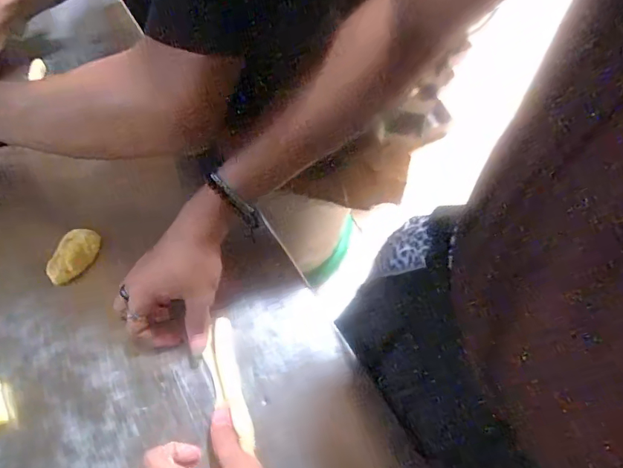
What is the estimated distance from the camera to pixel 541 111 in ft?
1.041

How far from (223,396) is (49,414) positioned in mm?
153

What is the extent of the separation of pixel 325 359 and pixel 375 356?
0.059 meters

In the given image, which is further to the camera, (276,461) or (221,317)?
(221,317)

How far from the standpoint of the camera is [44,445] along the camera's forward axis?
0.372 metres

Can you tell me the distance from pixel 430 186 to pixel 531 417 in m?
0.527

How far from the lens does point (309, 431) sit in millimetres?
399

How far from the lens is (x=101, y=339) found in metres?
0.420

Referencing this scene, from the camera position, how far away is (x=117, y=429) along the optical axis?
387 millimetres

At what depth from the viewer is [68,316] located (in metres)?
0.431

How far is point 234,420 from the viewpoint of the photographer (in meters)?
0.386

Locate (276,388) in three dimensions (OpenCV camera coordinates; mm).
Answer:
(-32, 137, 415)

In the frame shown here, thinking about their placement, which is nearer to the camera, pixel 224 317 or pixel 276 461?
pixel 276 461

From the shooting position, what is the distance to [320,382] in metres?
0.424

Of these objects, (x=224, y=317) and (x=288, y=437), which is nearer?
(x=288, y=437)

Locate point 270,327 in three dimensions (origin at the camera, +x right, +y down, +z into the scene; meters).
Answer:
(-0.040, 0.088, 0.442)

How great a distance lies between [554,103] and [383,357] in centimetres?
21.6

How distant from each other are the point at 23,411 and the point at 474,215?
0.400 meters

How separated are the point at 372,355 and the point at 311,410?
7.4 centimetres

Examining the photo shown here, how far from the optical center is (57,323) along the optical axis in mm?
427

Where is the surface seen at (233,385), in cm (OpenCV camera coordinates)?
(-6.9, 13.3, 40.6)
